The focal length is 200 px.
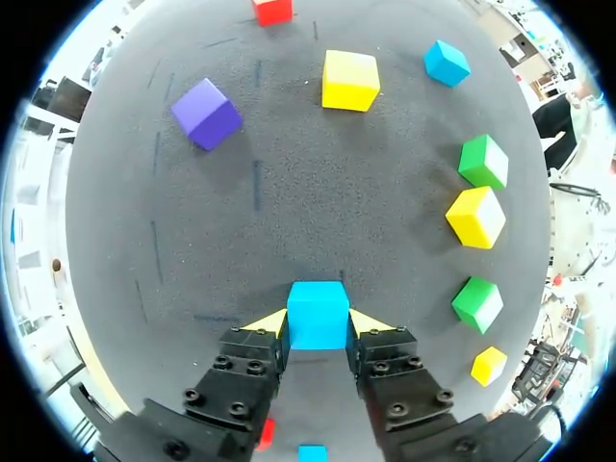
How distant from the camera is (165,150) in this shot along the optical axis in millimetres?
110

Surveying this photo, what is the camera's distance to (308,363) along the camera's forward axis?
4.96 inches

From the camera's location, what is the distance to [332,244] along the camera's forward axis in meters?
0.121

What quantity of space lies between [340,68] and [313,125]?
42 millimetres

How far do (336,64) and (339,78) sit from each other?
13 millimetres

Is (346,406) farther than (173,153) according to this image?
Yes

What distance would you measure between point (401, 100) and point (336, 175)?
8.3cm

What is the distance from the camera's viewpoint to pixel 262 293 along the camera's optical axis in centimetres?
12.1

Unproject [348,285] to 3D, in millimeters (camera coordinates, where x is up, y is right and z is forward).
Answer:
(-31, 20, 124)

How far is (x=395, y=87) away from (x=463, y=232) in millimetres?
120

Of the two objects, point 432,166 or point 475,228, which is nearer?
point 475,228

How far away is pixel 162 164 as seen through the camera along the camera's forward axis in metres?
0.110

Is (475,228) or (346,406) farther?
(346,406)

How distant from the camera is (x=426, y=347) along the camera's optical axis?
0.432 feet

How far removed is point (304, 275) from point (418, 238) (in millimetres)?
79

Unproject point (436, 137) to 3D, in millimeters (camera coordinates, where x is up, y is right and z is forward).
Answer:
(75, 90, 121)

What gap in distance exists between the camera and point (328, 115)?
0.116 metres

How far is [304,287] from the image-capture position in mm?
111

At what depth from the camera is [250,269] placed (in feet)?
0.391

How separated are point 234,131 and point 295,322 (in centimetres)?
12.2

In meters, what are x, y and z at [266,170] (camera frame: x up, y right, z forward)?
(0.039, -0.031, 0.116)
